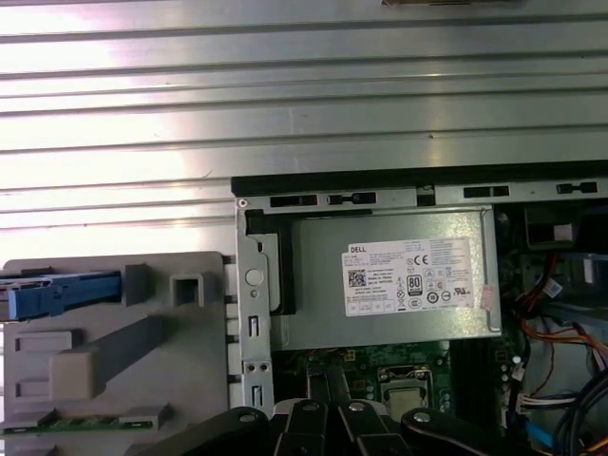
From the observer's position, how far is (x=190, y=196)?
1.255ft

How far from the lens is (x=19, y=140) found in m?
0.383

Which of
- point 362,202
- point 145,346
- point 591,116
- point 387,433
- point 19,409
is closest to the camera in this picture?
point 387,433

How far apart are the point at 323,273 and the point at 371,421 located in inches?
4.78

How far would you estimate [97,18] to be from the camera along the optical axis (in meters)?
0.390

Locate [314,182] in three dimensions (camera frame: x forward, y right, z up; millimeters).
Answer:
(213, 6, 28)

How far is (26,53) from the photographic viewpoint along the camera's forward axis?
387mm

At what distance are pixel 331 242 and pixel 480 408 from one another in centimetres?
25.8

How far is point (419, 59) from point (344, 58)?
0.079 meters

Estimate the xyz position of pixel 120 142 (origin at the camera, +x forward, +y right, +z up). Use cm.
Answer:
(38.4, -19.0, 9.2)

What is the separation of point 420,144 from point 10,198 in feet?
1.393

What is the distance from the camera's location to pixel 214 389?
36.8 cm

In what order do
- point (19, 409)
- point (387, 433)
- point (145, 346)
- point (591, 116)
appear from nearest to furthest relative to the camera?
point (387, 433)
point (145, 346)
point (19, 409)
point (591, 116)

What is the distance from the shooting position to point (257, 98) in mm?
389

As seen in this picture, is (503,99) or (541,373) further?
(503,99)

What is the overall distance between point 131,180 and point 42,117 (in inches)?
4.55

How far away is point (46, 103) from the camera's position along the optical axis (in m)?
0.385

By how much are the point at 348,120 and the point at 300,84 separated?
0.062 m

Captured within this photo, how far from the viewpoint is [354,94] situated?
39.1 centimetres

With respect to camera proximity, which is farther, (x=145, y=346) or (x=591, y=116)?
(x=591, y=116)

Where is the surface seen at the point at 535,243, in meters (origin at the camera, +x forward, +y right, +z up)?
(0.227, 0.141, -0.007)

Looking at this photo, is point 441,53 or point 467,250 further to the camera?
point 441,53

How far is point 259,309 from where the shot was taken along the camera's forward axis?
206 mm
